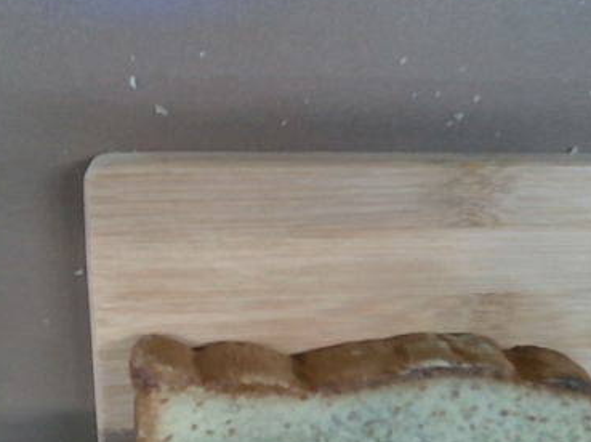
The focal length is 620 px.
(1) How far from the camera would you say point x=10, y=213 is in cm?
Solution: Approx. 15.0cm
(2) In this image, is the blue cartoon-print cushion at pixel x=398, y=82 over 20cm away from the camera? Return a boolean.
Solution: Not in this picture
(3) Taking depth into account, what's the distance between point x=311, y=420 and point x=498, y=421 in cm?
Solution: Approx. 5.3cm
